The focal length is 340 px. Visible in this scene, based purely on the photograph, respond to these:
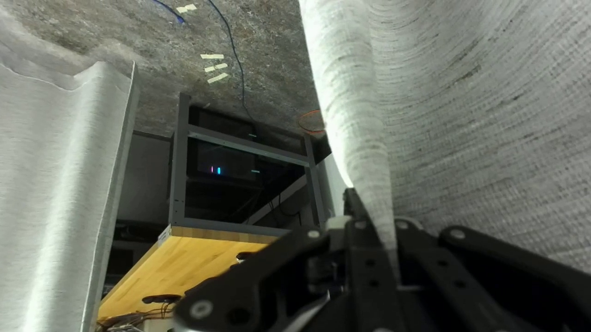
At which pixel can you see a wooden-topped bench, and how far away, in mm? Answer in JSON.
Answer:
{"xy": [208, 258], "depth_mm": 1818}

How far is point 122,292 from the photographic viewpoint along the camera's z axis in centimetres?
229.1

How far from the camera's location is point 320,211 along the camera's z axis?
6.894ft

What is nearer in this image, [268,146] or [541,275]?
[541,275]

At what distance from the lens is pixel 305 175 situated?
2.26 metres

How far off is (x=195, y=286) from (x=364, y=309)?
8.283ft

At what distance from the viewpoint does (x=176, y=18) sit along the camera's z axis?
1.46 metres

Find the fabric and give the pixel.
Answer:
(471,119)

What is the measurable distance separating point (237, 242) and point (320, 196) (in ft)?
2.31

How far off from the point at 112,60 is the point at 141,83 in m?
0.18

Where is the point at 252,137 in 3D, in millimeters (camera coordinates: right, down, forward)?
(-275, -189, 2142)

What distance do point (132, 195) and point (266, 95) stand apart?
5.540ft

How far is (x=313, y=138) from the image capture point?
235.0 cm

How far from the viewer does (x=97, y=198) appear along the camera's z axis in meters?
1.27

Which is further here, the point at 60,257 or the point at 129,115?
the point at 129,115

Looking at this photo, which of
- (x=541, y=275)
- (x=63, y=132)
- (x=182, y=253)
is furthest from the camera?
(x=182, y=253)

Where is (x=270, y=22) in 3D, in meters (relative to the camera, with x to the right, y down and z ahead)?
(-0.114, -0.640, 1.496)

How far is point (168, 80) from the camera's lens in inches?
70.83

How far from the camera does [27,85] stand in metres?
1.46
